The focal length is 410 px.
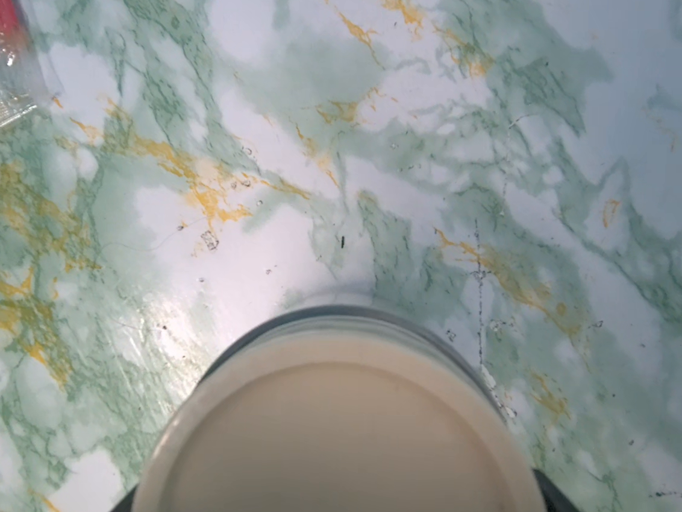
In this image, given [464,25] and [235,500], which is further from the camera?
[464,25]

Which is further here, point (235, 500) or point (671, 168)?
point (671, 168)

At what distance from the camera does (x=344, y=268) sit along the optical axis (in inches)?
7.36

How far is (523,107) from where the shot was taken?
0.621 ft

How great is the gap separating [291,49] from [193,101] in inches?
2.02

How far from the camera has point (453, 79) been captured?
19.0 cm

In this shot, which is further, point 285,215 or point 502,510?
point 285,215

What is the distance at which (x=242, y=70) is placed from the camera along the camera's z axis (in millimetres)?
188

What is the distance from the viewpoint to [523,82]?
7.47 inches

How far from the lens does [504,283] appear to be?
187 millimetres

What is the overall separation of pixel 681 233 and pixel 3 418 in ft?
1.068

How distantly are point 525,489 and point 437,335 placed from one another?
109 millimetres

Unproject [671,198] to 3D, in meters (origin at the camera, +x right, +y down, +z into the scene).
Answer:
(0.147, -0.023, 0.188)

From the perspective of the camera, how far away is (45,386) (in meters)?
0.186

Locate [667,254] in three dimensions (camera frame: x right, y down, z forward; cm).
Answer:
(14.5, 0.0, 18.7)

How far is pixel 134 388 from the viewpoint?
0.609 feet

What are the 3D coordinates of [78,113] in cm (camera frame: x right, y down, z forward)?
(-12.5, -6.4, 18.8)

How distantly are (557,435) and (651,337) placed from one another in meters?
0.058

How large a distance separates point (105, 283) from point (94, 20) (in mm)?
116

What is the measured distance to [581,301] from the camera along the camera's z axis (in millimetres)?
187

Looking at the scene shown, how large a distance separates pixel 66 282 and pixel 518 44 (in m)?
0.235
